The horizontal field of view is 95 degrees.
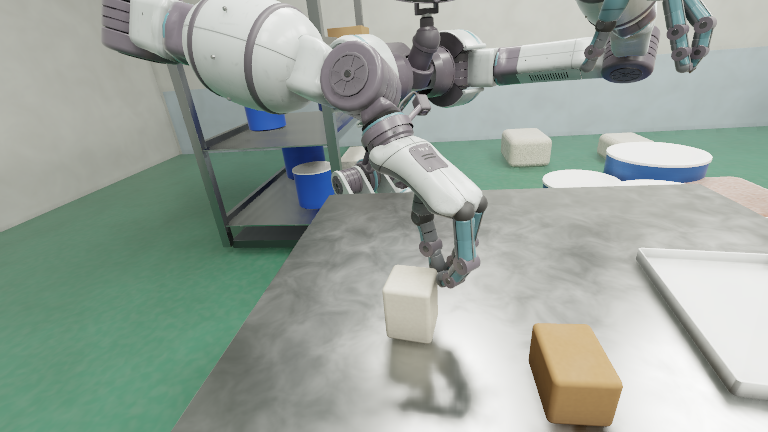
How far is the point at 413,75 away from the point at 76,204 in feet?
13.76

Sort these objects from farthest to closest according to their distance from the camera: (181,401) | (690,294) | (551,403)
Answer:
1. (181,401)
2. (690,294)
3. (551,403)

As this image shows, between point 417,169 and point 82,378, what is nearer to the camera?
point 417,169

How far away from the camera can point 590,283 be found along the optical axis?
0.53 metres

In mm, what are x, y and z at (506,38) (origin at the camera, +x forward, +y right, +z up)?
(4232, 1461, 2117)

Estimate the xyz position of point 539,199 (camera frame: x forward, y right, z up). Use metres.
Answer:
(0.823, 0.361, 0.038)

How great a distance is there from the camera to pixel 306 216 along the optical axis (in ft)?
7.83

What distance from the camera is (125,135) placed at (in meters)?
4.43

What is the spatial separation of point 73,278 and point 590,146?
16.118ft

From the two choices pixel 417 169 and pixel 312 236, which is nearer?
pixel 417 169

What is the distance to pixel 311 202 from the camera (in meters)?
2.45

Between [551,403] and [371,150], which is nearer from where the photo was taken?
[551,403]

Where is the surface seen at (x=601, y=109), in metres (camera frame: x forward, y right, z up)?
(4.436, 2.718, 1.331)

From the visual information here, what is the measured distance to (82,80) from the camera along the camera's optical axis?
3.89m

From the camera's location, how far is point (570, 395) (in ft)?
1.06

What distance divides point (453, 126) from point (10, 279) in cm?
445.9

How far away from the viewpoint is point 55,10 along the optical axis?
3.63m

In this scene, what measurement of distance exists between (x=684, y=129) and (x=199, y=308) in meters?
5.59

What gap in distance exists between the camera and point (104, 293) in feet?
6.99

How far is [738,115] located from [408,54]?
5.37m

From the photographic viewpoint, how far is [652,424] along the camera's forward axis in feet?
1.11

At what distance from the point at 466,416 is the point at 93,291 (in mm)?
2596

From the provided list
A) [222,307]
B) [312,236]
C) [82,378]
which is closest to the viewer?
[312,236]
